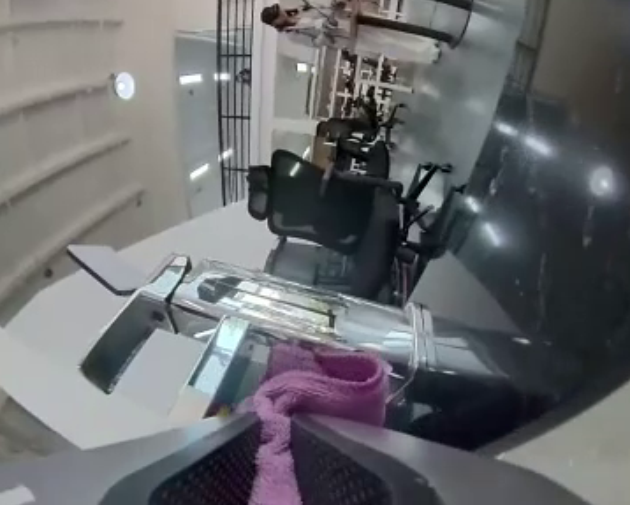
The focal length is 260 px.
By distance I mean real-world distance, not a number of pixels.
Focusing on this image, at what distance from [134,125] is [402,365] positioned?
599.6cm

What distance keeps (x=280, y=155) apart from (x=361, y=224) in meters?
0.554

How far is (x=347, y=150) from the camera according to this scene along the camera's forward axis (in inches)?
80.00

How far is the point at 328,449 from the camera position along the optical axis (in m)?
0.075

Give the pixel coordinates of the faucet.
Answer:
[238,303]

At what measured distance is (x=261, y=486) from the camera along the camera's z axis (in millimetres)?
82

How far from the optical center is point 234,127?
522.3cm

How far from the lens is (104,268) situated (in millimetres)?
980

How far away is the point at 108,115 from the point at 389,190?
5657mm

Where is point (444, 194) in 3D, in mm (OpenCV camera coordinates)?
(764, -350, 1529)

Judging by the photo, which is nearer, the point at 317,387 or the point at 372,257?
the point at 317,387

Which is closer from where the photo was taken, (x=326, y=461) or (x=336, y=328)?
(x=326, y=461)

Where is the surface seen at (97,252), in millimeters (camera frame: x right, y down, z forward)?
(-1064, -27, 1059)

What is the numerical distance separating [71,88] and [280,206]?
4907mm

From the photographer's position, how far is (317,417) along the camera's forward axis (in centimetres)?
9.7

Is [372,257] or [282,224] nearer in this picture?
[372,257]

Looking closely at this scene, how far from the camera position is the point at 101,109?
381.1 centimetres

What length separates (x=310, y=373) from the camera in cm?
10.8
